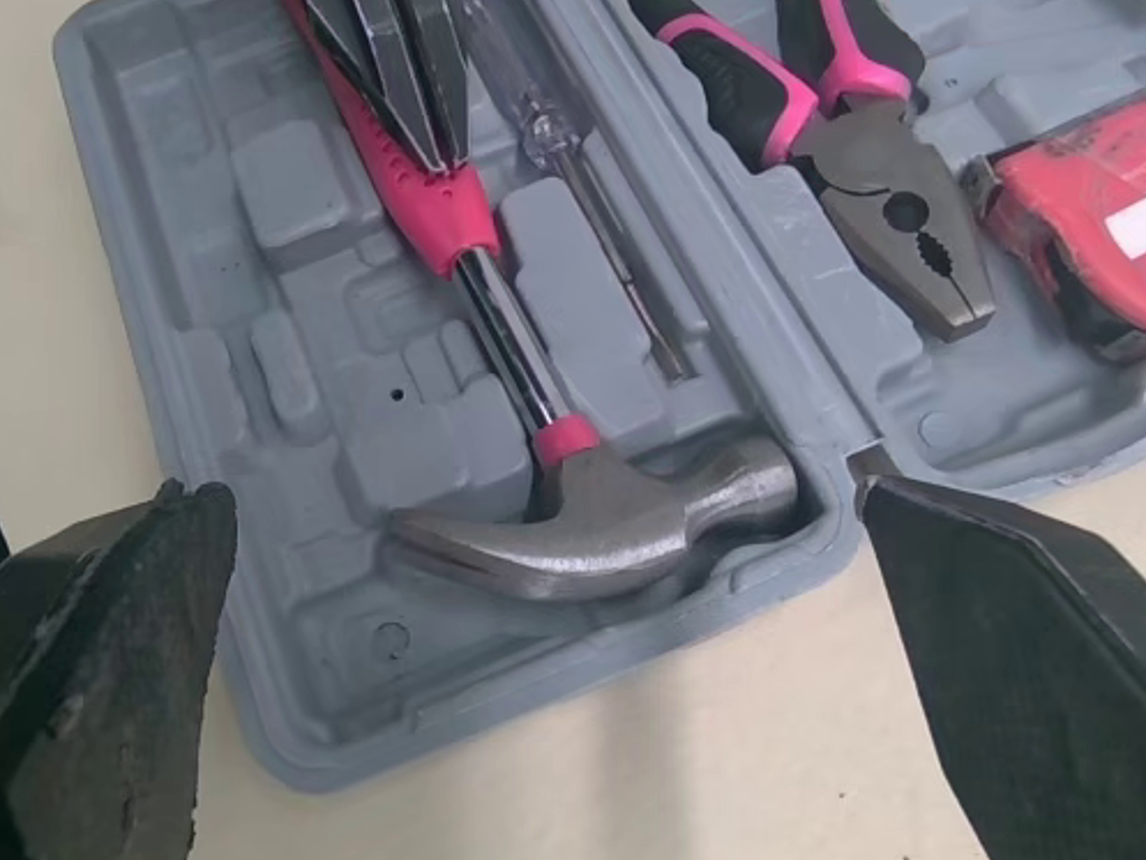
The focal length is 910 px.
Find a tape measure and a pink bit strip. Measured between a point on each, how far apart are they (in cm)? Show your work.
Tape measure: at (1112, 204), depth ≈ 18.2 cm
Pink bit strip: at (798, 109), depth ≈ 19.7 cm
Gap across the image ≈ 6.4 cm
Depth gap = 19.7 - 18.2 = 1.5 cm
Straight-line distance = √(gap across the image² + depth gap²) = √(6.4² + 1.5²) = 6.6 cm
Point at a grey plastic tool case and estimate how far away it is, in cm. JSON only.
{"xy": [317, 381], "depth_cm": 19.4}
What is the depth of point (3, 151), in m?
0.25
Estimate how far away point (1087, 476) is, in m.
0.17
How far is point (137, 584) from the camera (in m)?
0.07
